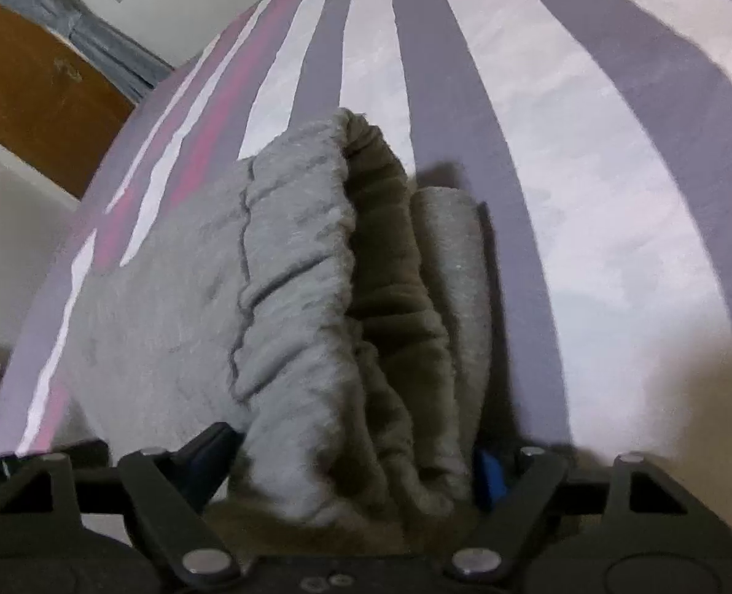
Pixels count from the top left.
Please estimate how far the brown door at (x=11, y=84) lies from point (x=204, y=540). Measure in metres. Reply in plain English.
Taking depth into account, the brown door at (x=11, y=84) and point (x=204, y=540) are 2.646 metres apart.
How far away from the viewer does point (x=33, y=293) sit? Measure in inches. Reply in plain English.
Seen from the camera, point (x=33, y=293) lies at a depth of 80.4 inches.
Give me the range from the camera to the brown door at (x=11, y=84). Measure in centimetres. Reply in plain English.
The z-distance from the camera to the brown door at (x=11, y=84) is 163.7 centimetres.
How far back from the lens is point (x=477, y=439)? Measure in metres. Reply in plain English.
The distance from the camera to point (x=477, y=439) is 0.119 metres.
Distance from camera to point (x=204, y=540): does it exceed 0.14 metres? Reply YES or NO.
NO
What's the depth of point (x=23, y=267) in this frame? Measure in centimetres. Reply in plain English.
Point (x=23, y=267) lies at roughly 201.0 centimetres from the camera.
